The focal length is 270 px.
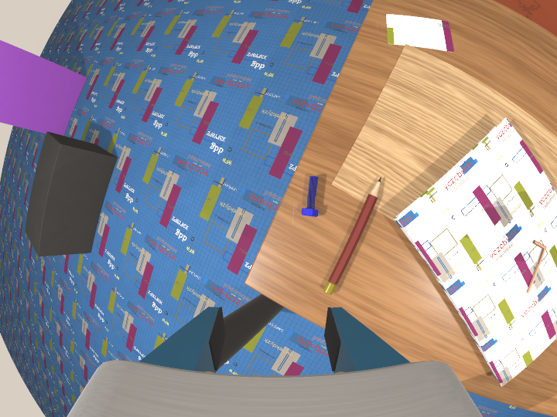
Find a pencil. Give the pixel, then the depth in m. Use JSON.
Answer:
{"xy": [353, 239], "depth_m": 0.258}

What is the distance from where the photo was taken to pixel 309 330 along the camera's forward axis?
885 millimetres

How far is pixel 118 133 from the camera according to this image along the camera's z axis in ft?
4.16

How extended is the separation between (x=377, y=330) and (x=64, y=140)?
146.8 cm

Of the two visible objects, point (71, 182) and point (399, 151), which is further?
point (71, 182)

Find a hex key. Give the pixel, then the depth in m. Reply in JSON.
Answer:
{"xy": [538, 265], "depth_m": 0.172}

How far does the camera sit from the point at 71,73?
1339 mm

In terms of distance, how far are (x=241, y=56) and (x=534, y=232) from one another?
1179mm

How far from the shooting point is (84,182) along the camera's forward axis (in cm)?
111.0

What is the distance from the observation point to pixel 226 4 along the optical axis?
109.2 cm

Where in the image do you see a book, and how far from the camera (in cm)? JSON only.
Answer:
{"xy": [493, 248], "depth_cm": 19.4}

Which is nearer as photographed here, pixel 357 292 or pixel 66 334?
pixel 357 292

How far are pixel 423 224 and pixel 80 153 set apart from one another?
1.39 m

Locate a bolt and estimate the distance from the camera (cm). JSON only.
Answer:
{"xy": [311, 198], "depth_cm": 27.3}

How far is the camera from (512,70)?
0.680 feet

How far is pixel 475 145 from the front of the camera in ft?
0.75

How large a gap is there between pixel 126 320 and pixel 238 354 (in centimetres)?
69.6

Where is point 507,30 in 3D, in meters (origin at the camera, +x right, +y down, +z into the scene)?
(0.311, -0.242, 0.205)

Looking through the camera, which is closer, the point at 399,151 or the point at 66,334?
the point at 399,151

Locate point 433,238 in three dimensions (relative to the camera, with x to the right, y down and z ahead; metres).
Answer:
(0.143, 0.028, 0.216)

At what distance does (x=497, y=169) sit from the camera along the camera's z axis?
19.5 centimetres

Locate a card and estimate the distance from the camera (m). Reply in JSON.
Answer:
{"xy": [419, 32], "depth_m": 0.248}
